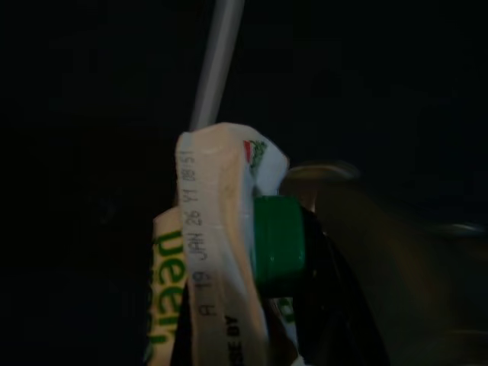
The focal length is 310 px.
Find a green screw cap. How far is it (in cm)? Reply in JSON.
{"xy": [279, 243], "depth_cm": 7.7}
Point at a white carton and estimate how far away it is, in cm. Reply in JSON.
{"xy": [213, 229], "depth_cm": 7.5}
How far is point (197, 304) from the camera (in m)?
0.069
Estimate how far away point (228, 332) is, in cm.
6.7
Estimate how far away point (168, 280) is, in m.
0.086
